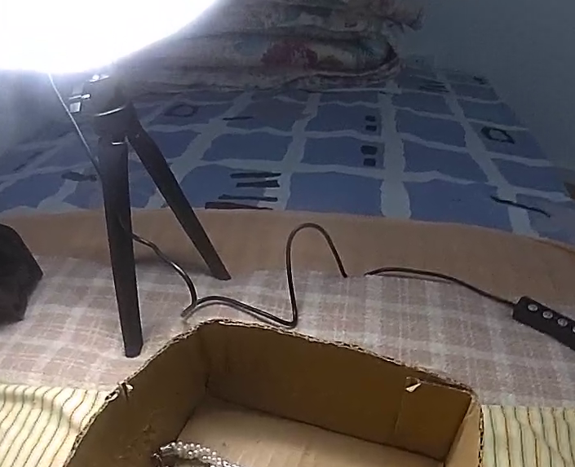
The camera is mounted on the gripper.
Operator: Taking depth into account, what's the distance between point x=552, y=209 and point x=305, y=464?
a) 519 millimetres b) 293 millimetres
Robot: a) 519 millimetres
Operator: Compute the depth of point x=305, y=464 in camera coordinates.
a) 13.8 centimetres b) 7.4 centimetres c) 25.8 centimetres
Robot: c) 25.8 centimetres
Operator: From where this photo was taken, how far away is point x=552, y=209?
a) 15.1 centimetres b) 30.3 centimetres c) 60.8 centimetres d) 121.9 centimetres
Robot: c) 60.8 centimetres
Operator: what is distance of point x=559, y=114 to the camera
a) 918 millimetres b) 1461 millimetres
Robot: b) 1461 millimetres
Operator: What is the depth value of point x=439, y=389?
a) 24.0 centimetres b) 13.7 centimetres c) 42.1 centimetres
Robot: a) 24.0 centimetres
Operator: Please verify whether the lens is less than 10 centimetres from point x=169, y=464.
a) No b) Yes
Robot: a) No
